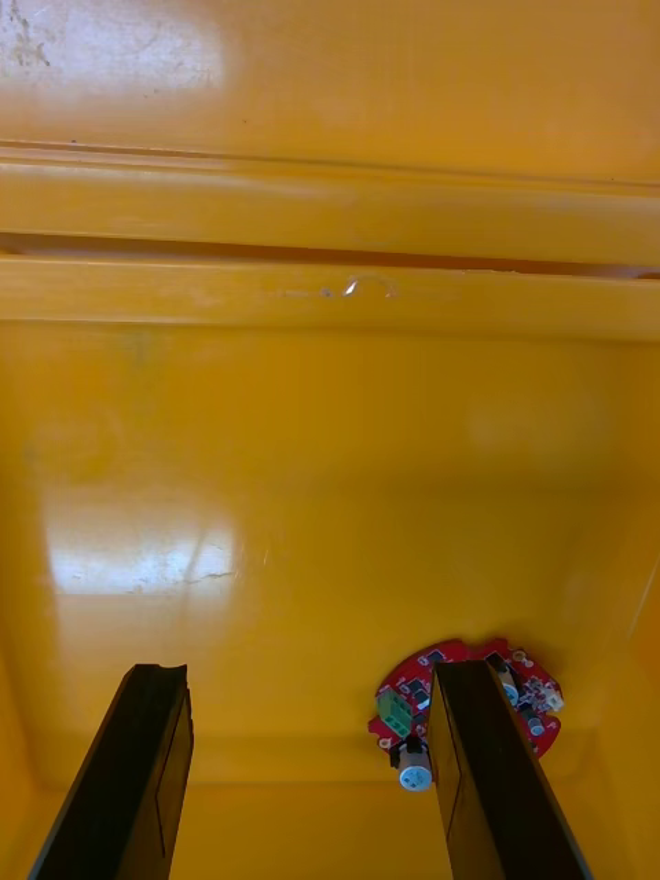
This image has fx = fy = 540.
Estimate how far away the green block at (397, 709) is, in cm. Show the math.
Real size ≈ 1.5 cm
Opposite edges: (385, 722), (406, 701)
Size in pixels = √((406 - 385)² + (722 - 701)²) = 30 px
Distance = focal length × real size / size in pixels = 540 × 1.5 / 30 = 27.0 cm
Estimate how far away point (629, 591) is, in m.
0.25
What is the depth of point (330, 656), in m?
0.26
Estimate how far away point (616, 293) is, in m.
0.13
